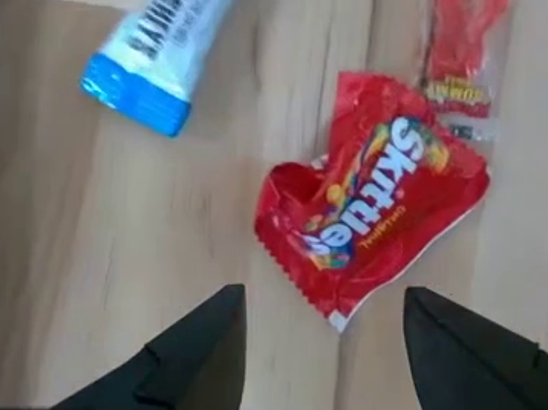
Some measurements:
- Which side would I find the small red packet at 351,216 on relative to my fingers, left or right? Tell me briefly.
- The answer is right.
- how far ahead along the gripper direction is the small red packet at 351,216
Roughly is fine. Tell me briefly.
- 2 in ahead.
